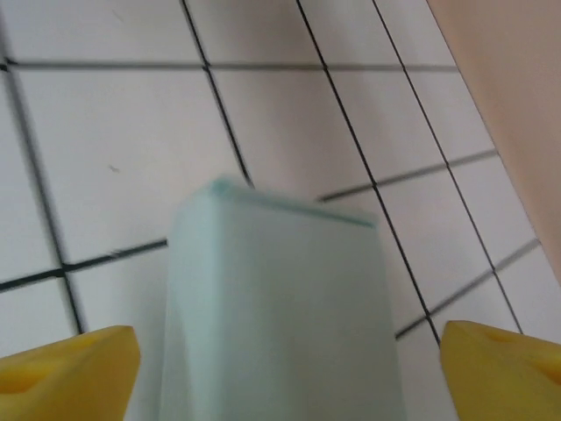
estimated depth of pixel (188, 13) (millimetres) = 219
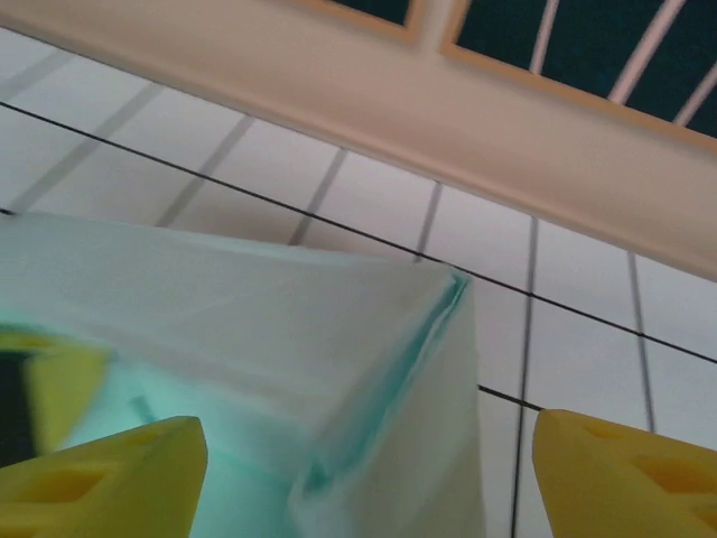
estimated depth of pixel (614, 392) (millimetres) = 335
